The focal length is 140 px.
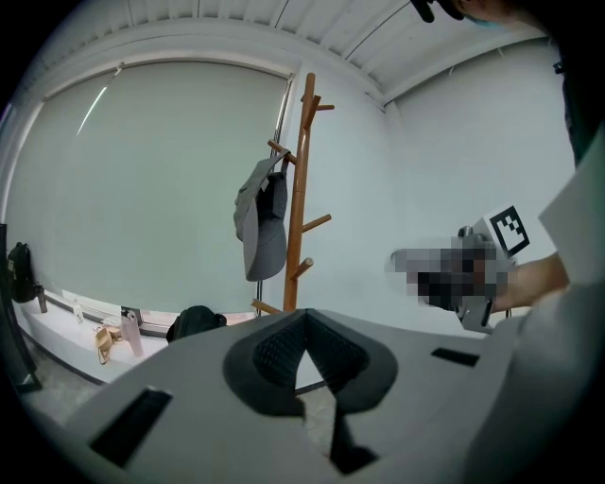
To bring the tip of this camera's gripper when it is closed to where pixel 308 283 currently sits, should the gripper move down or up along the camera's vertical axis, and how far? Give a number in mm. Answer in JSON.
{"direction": "down", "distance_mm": 168}

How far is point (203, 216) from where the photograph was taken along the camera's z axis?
0.70 metres

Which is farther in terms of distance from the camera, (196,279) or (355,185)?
(355,185)

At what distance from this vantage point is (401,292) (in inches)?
35.10

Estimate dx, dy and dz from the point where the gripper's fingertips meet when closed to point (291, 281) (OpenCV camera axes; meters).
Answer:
(-0.034, 0.037, 0.206)

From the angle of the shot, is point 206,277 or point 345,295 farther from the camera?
point 345,295

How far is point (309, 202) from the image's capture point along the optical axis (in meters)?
0.73

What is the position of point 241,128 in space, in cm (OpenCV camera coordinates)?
(-39.7, -73.4, 73.4)

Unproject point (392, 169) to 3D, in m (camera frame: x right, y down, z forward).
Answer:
(0.808, -0.651, 1.082)

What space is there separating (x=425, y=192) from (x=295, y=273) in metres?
1.20

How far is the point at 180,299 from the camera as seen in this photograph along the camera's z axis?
2.128ft

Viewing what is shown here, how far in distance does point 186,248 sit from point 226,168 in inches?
20.06

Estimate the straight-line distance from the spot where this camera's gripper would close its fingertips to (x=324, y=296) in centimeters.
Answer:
74.0

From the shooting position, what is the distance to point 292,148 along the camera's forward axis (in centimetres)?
66.6

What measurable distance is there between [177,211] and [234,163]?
0.43m

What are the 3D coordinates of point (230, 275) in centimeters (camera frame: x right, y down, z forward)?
(-42.8, 20.0, 77.3)

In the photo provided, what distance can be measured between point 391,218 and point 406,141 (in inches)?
29.43

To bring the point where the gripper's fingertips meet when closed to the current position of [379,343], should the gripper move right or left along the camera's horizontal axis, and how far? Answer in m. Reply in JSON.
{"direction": "right", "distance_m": 0.029}

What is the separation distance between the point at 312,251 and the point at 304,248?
1.96 inches

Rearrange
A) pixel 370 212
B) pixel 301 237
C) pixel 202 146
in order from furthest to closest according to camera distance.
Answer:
pixel 370 212
pixel 202 146
pixel 301 237

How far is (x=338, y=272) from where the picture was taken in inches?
32.57

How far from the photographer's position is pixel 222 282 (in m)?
0.76

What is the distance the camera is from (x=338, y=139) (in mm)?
808

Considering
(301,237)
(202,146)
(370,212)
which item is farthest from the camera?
(370,212)

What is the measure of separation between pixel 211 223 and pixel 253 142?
0.57 metres

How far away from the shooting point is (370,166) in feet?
3.08

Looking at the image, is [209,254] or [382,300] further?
[382,300]
